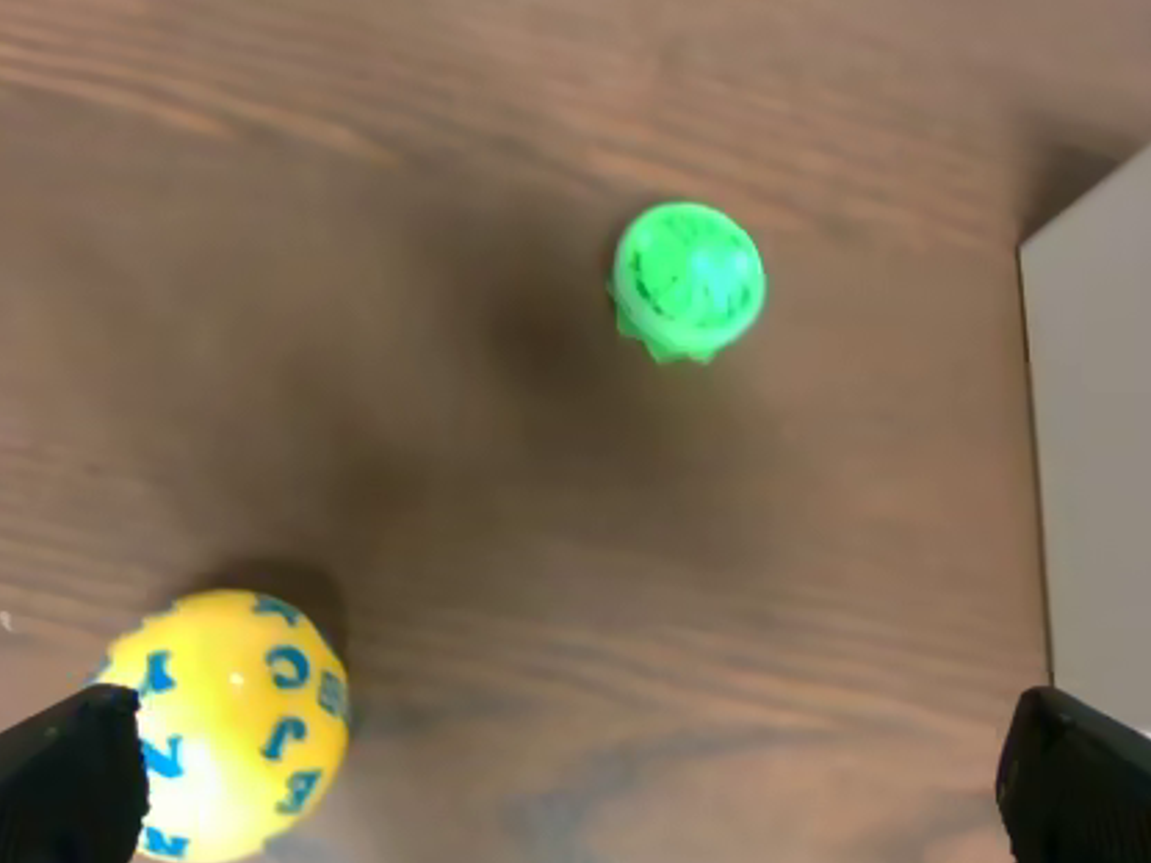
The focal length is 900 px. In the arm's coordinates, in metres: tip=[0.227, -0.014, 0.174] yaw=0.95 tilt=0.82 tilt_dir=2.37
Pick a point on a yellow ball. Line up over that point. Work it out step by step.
Yellow ball: at (231, 723)
Going straight down, the gripper lands at: (453, 743)
Offset right in the image ~ -0.054 m
Offset up in the image ~ 0.003 m
Image right, in the arm's axes = (cos(yaw), sin(yaw)) = (cos(0.95), sin(0.95)) = (0.582, 0.813)
Image up, in the arm's axes = (-sin(yaw), cos(yaw)) = (-0.813, 0.582)
Move = offset right * image right + offset up * image up = -0.054 * (0.582, 0.813) + 0.003 * (-0.813, 0.582) = (-0.034, -0.042) m
New position = tip + move = (0.227, -0.014) + (-0.034, -0.042) = (0.193, -0.056) m
Distance to move = sqrt((-0.034)**2 + (-0.042)**2) = 0.054 m
Lined up to begin with (within 0.02 m)? 0.054 >= 0.02, so no
